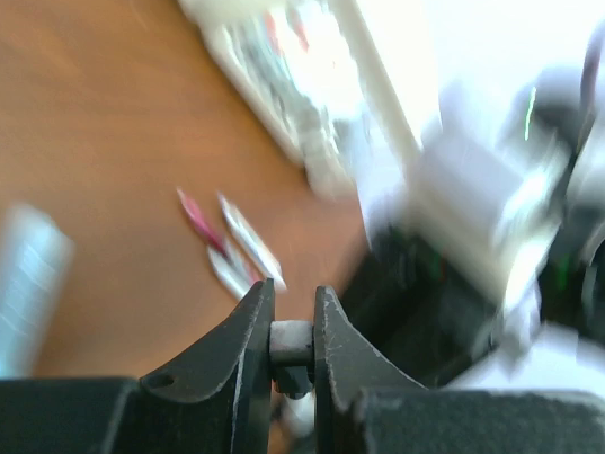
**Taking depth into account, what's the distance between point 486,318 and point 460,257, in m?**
0.023 m

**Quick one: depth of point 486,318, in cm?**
14.7 cm

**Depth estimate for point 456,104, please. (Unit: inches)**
4.8 in

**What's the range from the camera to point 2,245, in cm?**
21.9 cm

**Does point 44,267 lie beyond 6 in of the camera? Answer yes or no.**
Yes

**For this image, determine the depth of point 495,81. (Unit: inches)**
26.9 in

